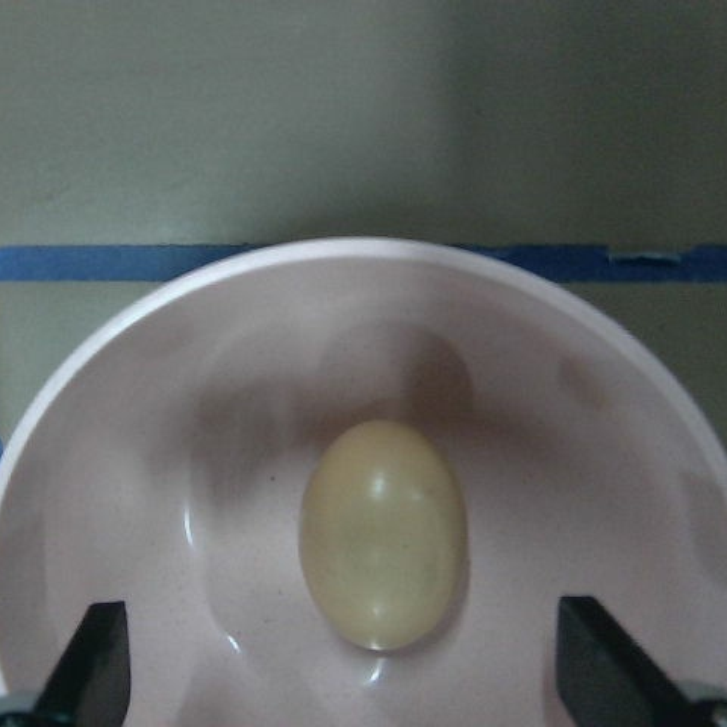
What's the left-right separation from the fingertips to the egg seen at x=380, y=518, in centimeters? Estimate: 1.1 centimeters to the right.
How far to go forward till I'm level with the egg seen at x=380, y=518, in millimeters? 8 millimeters from the fingertips.
